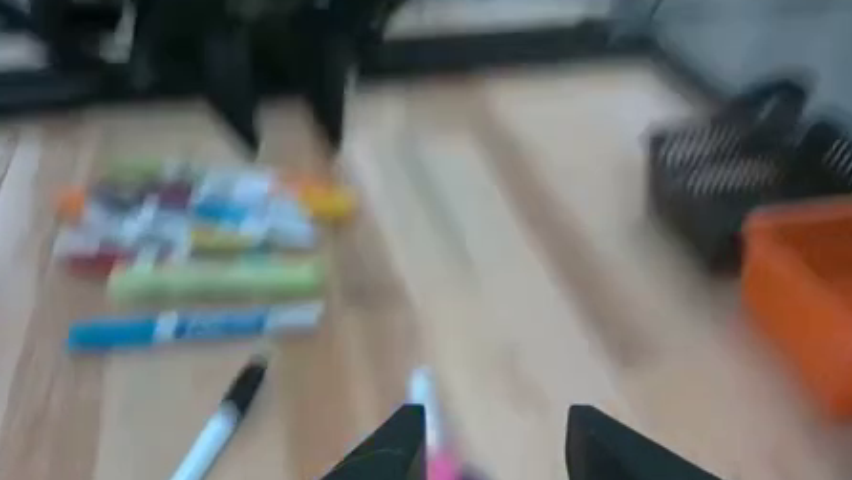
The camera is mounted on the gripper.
Operator: From which side should air be blown at the blue-capped marker at <174, 326> to move it toward the photo's middle, right or left?
Robot: Left
Operator: To switch this shot from landscape to portrait, suppose you rotate it a quarter turn to the left, counterclockwise. Would the pink marker at <442, 465> then sit above or below the blue-capped marker at <174, 326>?
Robot: Above
Operator: Calling sorted(objects, key=lambda o: o.y) on pixel coordinates with y pointing down, which is first, the pink marker at <442, 465> or the blue-capped marker at <174, 326>?
Robot: The blue-capped marker
